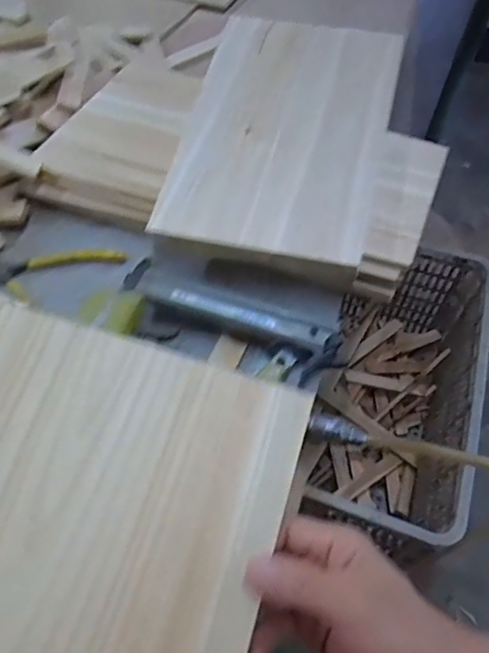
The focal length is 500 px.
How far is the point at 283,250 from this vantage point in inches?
17.58

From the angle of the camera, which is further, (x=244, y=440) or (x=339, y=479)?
(x=339, y=479)

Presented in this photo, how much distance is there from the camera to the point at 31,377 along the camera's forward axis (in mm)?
299

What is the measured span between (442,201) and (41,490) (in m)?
1.561

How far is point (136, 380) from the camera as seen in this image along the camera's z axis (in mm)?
308

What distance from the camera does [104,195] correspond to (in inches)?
22.09

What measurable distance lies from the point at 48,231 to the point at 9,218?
4.1 centimetres

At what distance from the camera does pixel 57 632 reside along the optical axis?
252 mm

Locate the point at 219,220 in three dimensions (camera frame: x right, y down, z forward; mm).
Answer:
(-23, -100, 471)

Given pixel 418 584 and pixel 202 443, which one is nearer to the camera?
pixel 202 443

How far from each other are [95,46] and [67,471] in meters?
0.666

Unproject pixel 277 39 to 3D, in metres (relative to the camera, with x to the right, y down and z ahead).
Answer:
(0.044, -0.382, 0.669)

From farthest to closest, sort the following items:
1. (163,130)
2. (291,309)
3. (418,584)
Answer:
(418,584), (163,130), (291,309)

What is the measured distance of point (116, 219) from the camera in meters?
0.554

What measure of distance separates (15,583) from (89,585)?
1.47 inches

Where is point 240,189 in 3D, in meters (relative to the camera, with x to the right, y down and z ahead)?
(-0.004, -0.136, 0.498)

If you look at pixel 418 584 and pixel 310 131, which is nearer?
pixel 310 131

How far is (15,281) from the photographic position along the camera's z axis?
510mm

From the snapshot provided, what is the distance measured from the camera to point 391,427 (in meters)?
1.108

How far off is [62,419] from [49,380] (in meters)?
0.025

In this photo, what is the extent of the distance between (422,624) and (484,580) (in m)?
0.871

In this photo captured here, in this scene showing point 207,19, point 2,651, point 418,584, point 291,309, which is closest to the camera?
point 2,651

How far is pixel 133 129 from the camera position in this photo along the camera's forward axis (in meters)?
0.580
